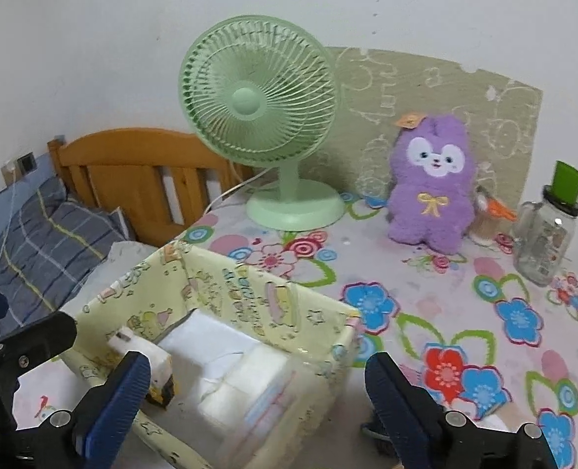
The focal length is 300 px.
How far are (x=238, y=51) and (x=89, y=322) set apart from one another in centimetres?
33.5

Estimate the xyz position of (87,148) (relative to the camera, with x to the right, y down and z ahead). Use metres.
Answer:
(-0.676, -0.323, 0.851)

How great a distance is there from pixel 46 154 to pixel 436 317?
1.445m

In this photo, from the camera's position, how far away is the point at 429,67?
41.6cm

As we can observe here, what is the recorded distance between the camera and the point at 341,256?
1.398 feet

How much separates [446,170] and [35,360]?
488 mm

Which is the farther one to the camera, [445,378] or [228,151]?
[228,151]

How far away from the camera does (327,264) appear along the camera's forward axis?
1.346ft

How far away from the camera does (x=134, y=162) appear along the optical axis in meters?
0.784

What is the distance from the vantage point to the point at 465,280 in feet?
1.231

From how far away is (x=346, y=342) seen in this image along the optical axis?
0.188 metres

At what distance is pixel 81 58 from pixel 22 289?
759 mm

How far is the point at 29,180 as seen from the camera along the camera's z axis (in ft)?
2.990

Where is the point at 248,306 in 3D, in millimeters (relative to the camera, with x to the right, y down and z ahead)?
(-36, 65, 265)

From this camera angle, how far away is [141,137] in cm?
71.9

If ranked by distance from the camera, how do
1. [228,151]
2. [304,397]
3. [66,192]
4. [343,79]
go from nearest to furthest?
[304,397]
[228,151]
[343,79]
[66,192]

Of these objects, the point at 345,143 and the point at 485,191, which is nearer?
the point at 485,191

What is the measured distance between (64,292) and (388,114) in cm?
89.9

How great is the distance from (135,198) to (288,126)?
70.3cm

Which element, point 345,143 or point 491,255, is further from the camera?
point 345,143

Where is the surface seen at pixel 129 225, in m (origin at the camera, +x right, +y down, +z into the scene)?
(-0.536, -0.042, 0.931)

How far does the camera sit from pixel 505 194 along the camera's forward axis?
1.488 feet

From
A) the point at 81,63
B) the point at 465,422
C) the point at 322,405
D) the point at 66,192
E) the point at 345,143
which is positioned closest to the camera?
the point at 465,422
